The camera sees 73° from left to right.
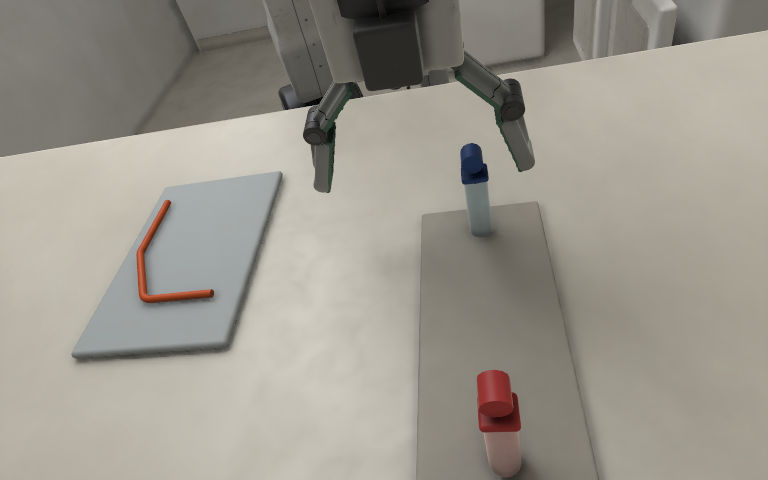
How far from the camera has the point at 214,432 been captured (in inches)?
13.88

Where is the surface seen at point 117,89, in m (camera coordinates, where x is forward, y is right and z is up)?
(2.720, -1.400, 0.791)

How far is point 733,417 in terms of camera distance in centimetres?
28.9

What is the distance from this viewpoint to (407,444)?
0.318m

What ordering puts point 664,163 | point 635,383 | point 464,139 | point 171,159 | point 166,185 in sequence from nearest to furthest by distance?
point 635,383 → point 664,163 → point 464,139 → point 166,185 → point 171,159

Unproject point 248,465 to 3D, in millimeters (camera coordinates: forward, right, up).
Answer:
(330, -86, -144)

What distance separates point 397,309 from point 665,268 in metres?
0.195

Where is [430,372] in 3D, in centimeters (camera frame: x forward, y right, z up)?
(34.4, 3.1, -8.8)

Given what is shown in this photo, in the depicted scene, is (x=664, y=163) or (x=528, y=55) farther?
(x=528, y=55)

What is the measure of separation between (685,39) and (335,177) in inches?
47.48

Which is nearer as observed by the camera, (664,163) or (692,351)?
(692,351)

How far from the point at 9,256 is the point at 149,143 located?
211 millimetres

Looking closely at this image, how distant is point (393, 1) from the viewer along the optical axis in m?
0.257

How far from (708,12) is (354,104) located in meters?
1.001

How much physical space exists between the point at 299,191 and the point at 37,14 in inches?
95.61

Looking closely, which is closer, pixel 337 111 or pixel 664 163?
pixel 337 111

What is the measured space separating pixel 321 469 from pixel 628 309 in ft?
0.746

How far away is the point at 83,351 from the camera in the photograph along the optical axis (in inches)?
16.64

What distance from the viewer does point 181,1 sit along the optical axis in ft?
10.768

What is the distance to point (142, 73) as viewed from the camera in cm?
294.4

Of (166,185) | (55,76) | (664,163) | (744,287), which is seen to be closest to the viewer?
(744,287)

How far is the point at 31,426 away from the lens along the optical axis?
389 millimetres

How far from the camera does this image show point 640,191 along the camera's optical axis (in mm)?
427
